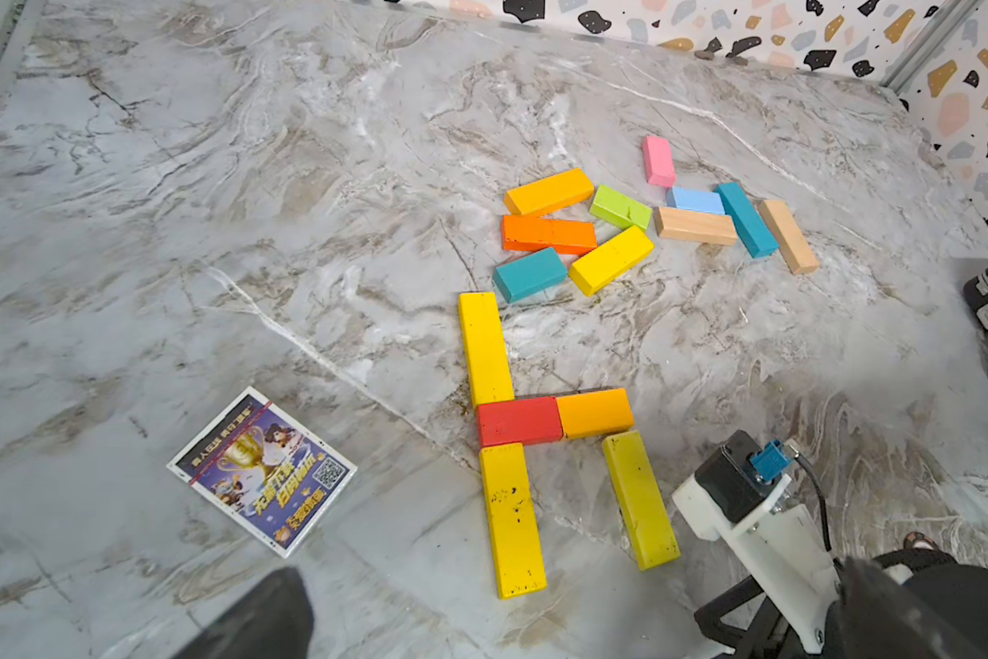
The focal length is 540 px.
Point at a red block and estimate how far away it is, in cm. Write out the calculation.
Position in the image: (515, 422)
Endpoints: (478, 427), (560, 417)
Size in the image = √((560 - 478)² + (427 - 417)²) = 83 px
Physical size ≈ 6.0 cm
Depth = focal length × physical size / size in the image = 540 × 6.0 / 83 = 39.0 cm
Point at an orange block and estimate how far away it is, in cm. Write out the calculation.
Position in the image: (531, 233)
Endpoints: (502, 232), (595, 238)
Size in the image = √((595 - 502)² + (238 - 232)²) = 93 px
Physical size ≈ 8.7 cm
Depth = focal length × physical size / size in the image = 540 × 8.7 / 93 = 50.5 cm
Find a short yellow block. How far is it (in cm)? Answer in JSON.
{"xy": [654, 542], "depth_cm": 37.7}
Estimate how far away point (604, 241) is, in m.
0.505
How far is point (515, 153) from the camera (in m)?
0.551
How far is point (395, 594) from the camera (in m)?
0.329
